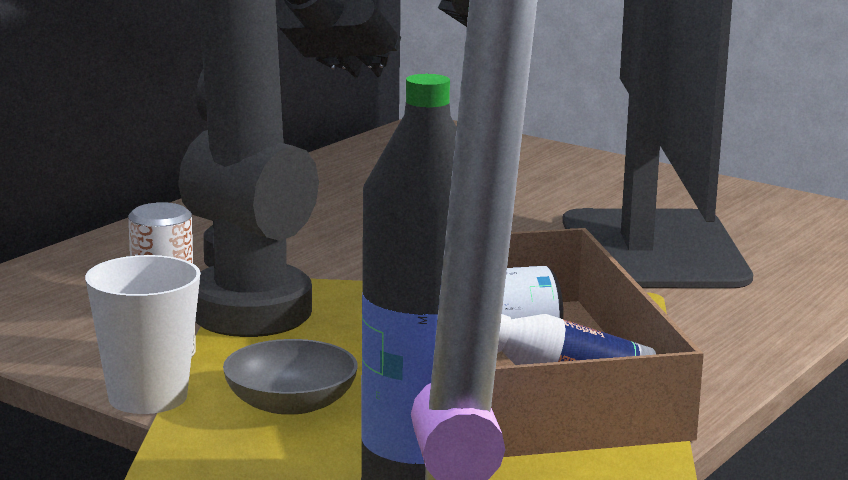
Q1. Can you tell how far the cup located at (145, 329) is from the camera?
A1. about 134 centimeters

Q2. Is the monitor located at (689, 138) less than 200 centimeters away from where the picture was taken?
A2. yes

Q3. i need the depth for the surface at (438, 174)
A3. about 115 centimeters

